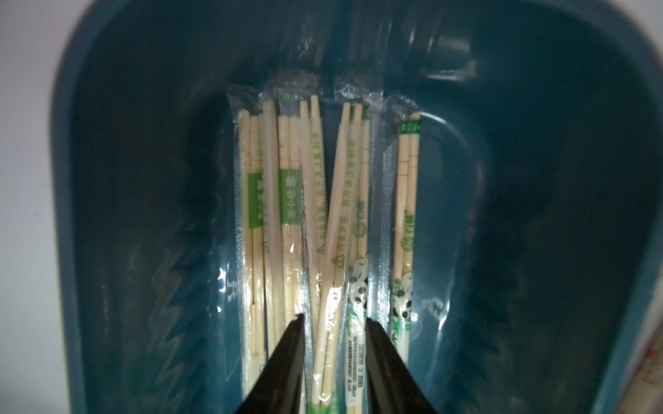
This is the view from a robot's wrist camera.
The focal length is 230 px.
> is the camera less than 10 cm away from point column 414, row 359
a: No
b: Yes
a
> is point column 279, row 246 further away than 7 cm from cam
a: Yes
b: No
a
> What is the distance between the camera and point column 357, row 295?
a: 27.5 cm
b: 12.6 cm
c: 5.8 cm
d: 59.9 cm
b
> How much distance lies between point column 279, row 246 and point column 227, row 260, point to point?
a: 1.6 cm
b: 3.4 cm
b
> How much farther from the camera is point column 227, row 260 than point column 517, row 35?
a: 4.0 cm
b: 2.3 cm
c: 6.9 cm
c
> is point column 577, row 105 behind point column 308, row 269 depth-wise
a: Yes
b: No
b
